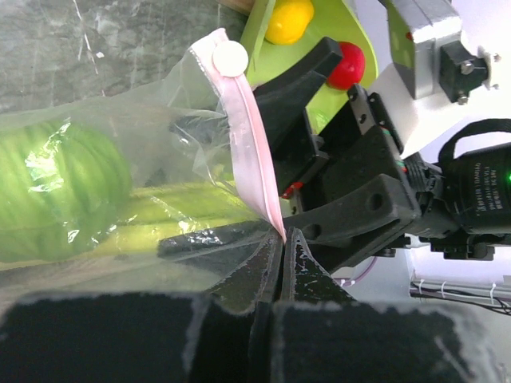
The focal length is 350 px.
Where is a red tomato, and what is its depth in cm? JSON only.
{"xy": [349, 72], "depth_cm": 59.9}
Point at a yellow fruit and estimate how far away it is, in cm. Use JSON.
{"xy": [290, 27], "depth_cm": 50.4}
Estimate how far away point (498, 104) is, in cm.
67.0
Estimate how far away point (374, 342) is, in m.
0.031
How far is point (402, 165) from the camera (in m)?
0.169
